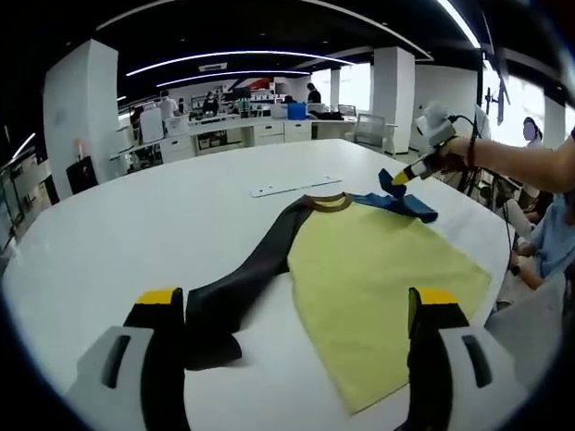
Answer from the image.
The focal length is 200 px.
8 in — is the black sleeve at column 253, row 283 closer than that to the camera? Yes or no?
No.

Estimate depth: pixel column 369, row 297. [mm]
252

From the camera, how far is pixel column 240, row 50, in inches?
132.6

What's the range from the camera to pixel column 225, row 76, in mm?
5037

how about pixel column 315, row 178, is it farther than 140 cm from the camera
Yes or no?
No.

